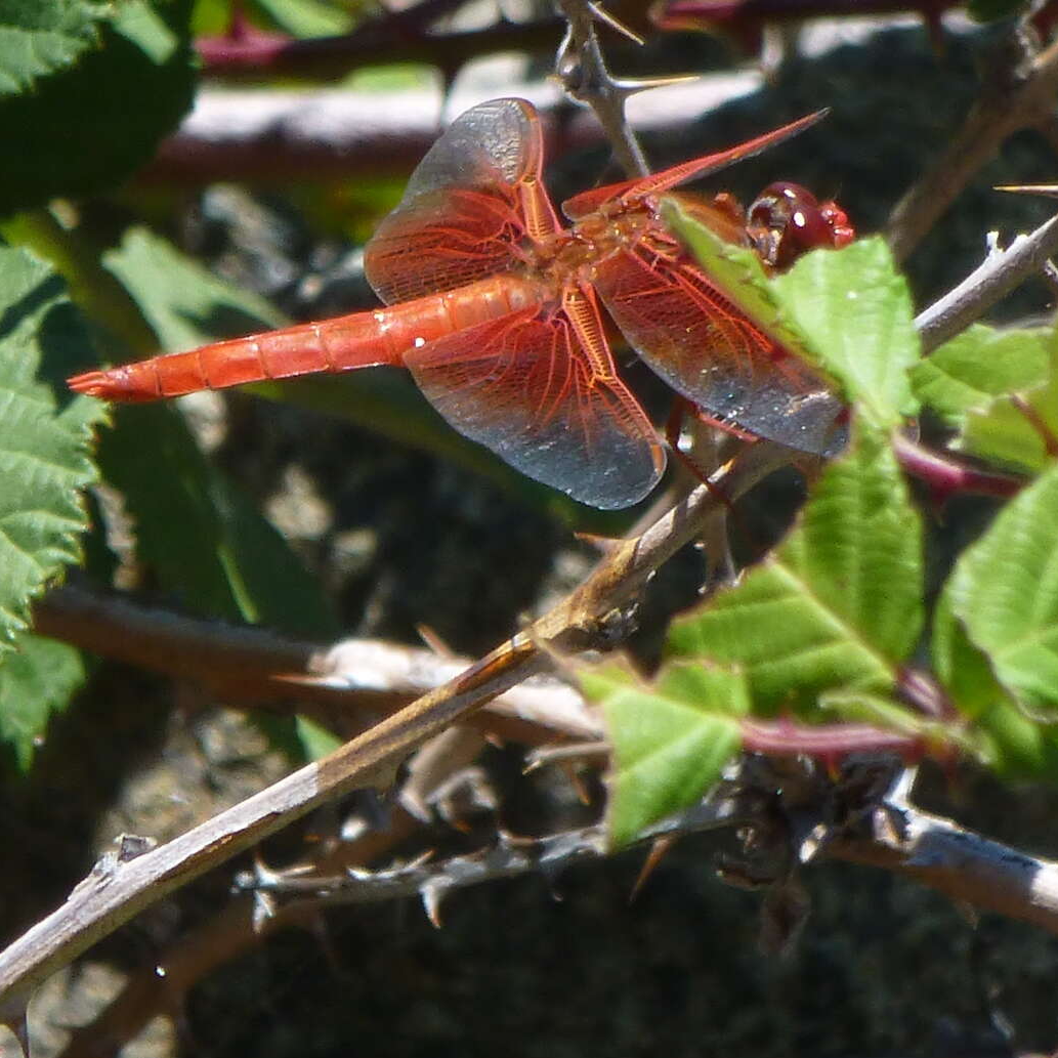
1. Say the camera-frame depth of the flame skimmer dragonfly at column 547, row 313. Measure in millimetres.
I'd say 204 mm.
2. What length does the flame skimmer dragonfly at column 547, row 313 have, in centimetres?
It measures roughly 5.7 cm.
